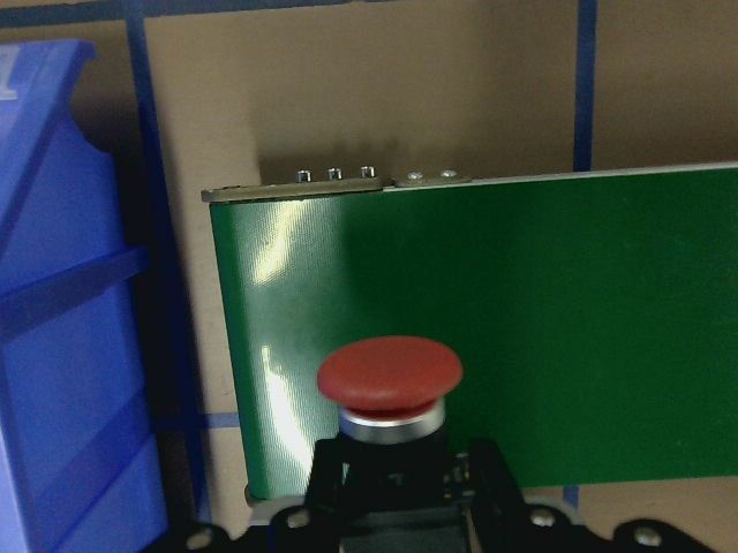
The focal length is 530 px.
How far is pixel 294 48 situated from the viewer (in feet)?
0.938

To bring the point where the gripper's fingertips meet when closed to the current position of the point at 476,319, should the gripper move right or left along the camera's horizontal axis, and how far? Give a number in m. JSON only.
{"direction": "right", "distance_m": 0.036}

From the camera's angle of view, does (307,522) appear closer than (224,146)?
Yes

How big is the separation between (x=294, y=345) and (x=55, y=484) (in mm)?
116

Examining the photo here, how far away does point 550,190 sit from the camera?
0.767 feet

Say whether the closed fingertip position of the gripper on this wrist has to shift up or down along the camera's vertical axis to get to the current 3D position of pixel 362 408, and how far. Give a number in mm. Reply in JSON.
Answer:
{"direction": "up", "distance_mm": 24}

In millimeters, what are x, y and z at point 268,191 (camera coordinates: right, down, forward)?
(-45, -38, 234)

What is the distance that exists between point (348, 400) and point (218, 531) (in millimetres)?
44

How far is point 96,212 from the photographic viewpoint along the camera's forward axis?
272 mm

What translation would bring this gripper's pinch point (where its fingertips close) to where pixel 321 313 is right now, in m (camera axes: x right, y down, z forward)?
(-0.036, -0.041, 0.087)

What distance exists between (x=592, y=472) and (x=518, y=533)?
17.9 centimetres

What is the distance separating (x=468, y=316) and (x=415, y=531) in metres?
0.129

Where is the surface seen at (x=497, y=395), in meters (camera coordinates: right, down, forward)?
(0.060, 0.056, 0.255)

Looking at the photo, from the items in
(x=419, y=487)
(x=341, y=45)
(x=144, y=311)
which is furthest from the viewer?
(x=144, y=311)

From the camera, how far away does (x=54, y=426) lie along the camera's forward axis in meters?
0.229

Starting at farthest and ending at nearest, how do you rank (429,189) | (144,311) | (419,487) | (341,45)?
(144,311) → (341,45) → (429,189) → (419,487)

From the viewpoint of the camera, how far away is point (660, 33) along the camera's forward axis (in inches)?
11.10

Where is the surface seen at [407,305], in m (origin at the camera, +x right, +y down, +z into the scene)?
(0.016, 0.012, 0.246)

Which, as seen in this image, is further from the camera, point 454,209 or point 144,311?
point 144,311

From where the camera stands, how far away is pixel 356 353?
0.153 m

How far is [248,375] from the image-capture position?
0.254m

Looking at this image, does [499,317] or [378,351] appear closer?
[378,351]

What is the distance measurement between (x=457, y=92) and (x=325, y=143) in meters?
0.077

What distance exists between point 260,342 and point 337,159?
0.371ft

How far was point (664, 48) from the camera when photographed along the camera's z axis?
0.283 m

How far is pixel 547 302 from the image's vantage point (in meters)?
0.245

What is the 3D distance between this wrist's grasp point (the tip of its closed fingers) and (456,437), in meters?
0.104
